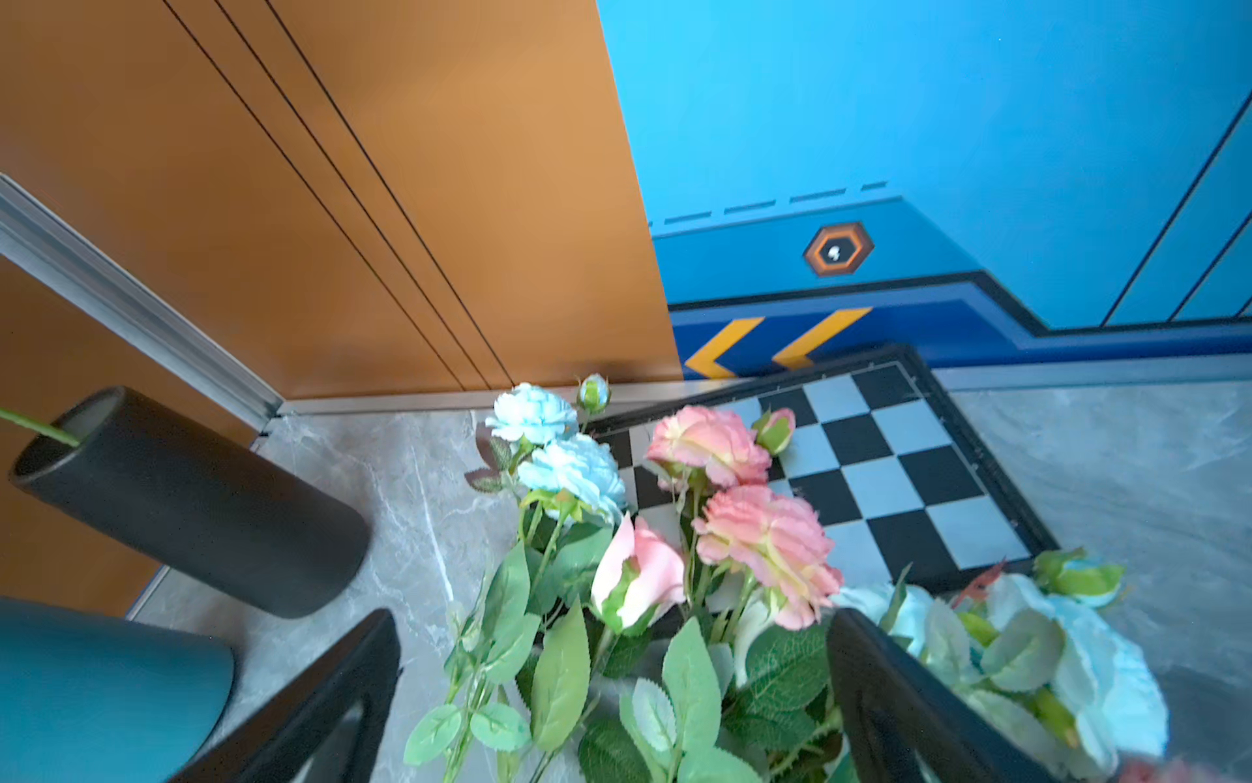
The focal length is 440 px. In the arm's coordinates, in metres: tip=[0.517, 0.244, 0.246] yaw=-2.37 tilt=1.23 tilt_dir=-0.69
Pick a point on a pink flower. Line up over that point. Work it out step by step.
Pink flower: at (758, 528)
Spot straight below the gripper: (709, 731)
Gap right in the picture: about 0.039 m
Gap up in the picture: about 0.075 m
Picture right, in the arm's axes = (cos(yaw), sin(yaw)) = (cos(-2.37), sin(-2.37)) = (-0.717, -0.697)
Picture up, in the arm's axes = (-sin(yaw), cos(yaw)) = (0.697, -0.717)
Move = gap right * picture right + gap up * picture up = 0.039 * (-0.717, -0.697) + 0.075 * (0.697, -0.717) = (0.024, -0.081) m
Goal = tip + move = (0.517, 0.244) + (0.024, -0.081) = (0.541, 0.163) m
Length of the move = sqrt(0.024^2 + (-0.081)^2) = 0.084 m
Already lined up (within 0.02 m)? 0.084 >= 0.02, so no
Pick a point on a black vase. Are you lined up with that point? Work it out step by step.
Black vase: at (154, 479)
Spot straight below the gripper: (709, 731)
Gap right in the picture: about -0.319 m
Gap up in the picture: about 0.115 m
Picture right, in the arm's axes = (cos(yaw), sin(yaw)) = (cos(-2.37), sin(-2.37)) = (-0.717, -0.697)
Picture up, in the arm's axes = (-sin(yaw), cos(yaw)) = (0.697, -0.717)
Move = gap right * picture right + gap up * picture up = -0.319 * (-0.717, -0.697) + 0.115 * (0.697, -0.717) = (0.309, 0.140) m
Goal = tip + move = (0.517, 0.244) + (0.309, 0.140) = (0.826, 0.384) m
Length of the move = sqrt(0.309^2 + 0.140^2) = 0.339 m
Lined up (within 0.02 m)? 0.339 >= 0.02, so no
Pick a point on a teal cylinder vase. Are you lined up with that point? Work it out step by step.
Teal cylinder vase: at (115, 691)
Spot straight below the gripper: (709, 731)
Gap right in the picture: about -0.395 m
Gap up in the picture: about 0.027 m
Picture right, in the arm's axes = (cos(yaw), sin(yaw)) = (cos(-2.37), sin(-2.37)) = (-0.717, -0.697)
Picture up, in the arm's axes = (-sin(yaw), cos(yaw)) = (0.697, -0.717)
Move = gap right * picture right + gap up * picture up = -0.395 * (-0.717, -0.697) + 0.027 * (0.697, -0.717) = (0.302, 0.256) m
Goal = tip + move = (0.517, 0.244) + (0.302, 0.256) = (0.819, 0.500) m
Length of the move = sqrt(0.302^2 + 0.256^2) = 0.396 m
Lined up (within 0.02 m)? 0.396 >= 0.02, so no
